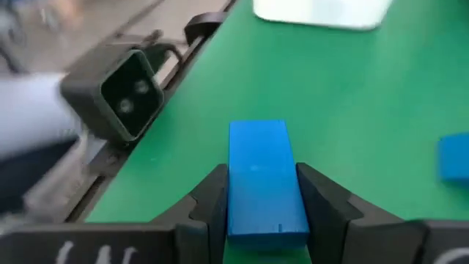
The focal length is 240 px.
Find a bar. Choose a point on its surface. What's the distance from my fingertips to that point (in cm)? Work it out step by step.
Where the fingertips would meet: at (258, 173), depth ≈ 10.9 cm
Bar: at (264, 180), depth ≈ 9.3 cm
Forward = object depth - fingertip depth = 9.3 - 10.9 = -1.6 cm
Right of the fingertips ≈ 0.1 cm
Down from the fingertips ≈ 0.0 cm
Straight-line distance = sqrt(forward^2 + right^2 + down^2) = sqrt((-1.6)^2 + 0.1^2 + 0.0^2) = 1.6 cm
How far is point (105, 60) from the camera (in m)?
0.125
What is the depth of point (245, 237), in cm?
8.1
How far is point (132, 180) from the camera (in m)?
0.125
